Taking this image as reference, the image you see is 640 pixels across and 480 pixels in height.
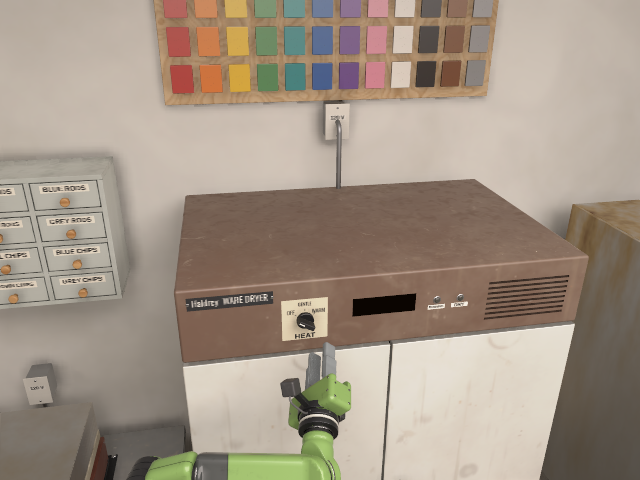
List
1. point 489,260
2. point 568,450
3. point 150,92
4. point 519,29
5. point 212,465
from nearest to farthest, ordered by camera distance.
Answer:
point 212,465, point 489,260, point 150,92, point 519,29, point 568,450

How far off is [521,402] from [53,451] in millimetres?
1169

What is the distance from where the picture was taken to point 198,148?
147.5cm

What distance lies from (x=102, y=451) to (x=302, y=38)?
1.297 m

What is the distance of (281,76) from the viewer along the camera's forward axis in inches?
56.20

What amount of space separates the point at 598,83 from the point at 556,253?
77.8 centimetres

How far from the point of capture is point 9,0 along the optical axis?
125.7 cm

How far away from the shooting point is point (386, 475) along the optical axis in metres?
1.262

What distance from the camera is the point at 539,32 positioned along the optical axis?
1.521 meters

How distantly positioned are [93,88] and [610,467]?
5.699 feet

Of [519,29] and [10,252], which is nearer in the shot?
[10,252]

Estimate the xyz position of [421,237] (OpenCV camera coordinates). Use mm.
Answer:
(226, -6, 1200)

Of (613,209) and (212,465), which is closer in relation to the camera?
(212,465)

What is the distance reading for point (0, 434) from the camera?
1435 millimetres

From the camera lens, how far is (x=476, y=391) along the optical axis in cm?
120.8

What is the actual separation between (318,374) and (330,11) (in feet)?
3.032

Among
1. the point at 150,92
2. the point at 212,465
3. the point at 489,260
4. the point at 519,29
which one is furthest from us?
the point at 519,29

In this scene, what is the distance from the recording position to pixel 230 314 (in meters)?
1.014

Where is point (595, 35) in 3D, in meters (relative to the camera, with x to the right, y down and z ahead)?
(0.795, -0.590, 1.556)

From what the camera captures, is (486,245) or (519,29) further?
(519,29)

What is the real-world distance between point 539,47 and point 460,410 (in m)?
1.035

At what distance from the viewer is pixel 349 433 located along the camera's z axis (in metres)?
1.188

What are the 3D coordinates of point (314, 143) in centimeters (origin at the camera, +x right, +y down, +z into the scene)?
(-1.6, -27.4, 153.0)
